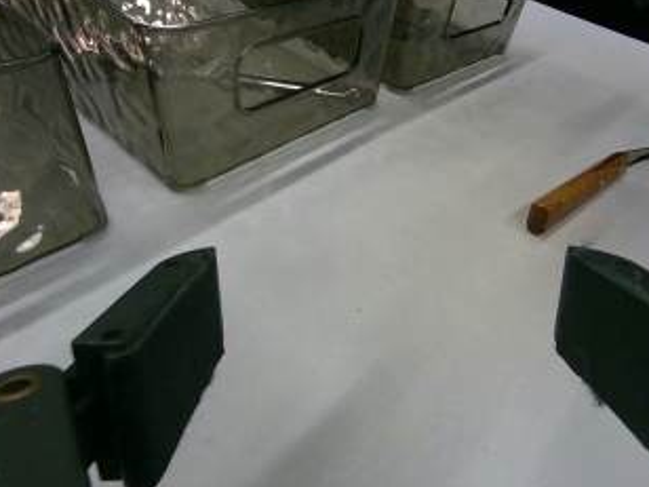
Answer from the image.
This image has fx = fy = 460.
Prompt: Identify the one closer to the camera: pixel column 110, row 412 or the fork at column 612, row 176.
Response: pixel column 110, row 412

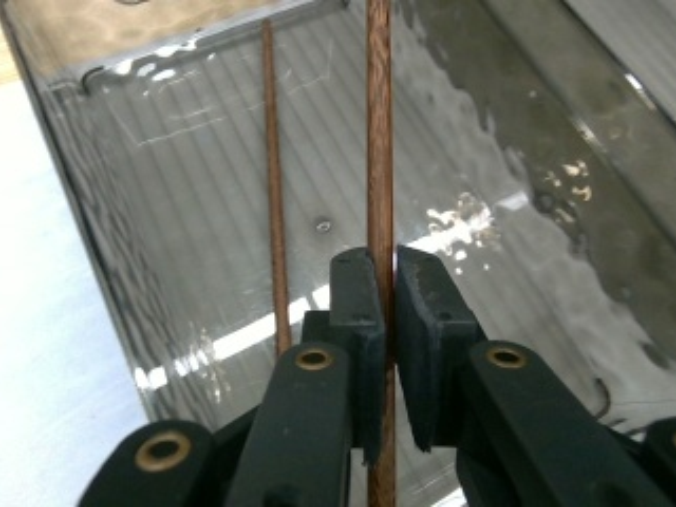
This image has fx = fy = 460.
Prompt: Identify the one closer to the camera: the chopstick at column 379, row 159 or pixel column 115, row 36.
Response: the chopstick at column 379, row 159

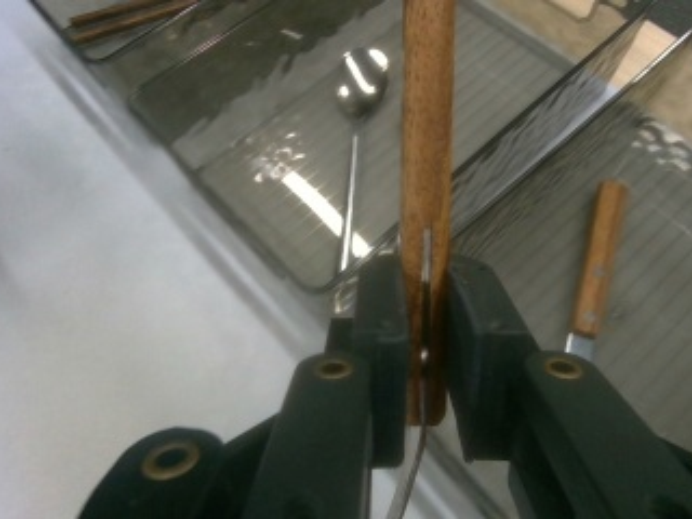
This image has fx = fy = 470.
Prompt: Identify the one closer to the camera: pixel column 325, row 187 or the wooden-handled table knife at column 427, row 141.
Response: the wooden-handled table knife at column 427, row 141

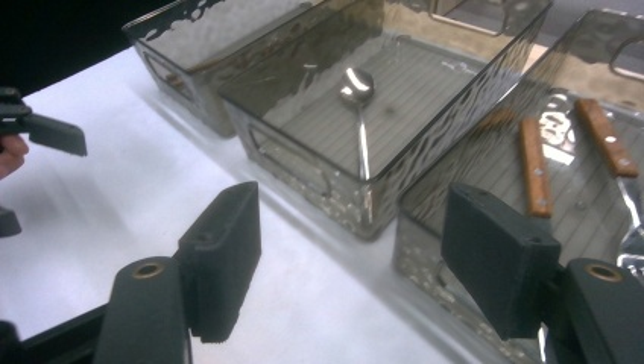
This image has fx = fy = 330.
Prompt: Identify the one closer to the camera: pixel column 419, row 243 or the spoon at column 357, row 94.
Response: pixel column 419, row 243

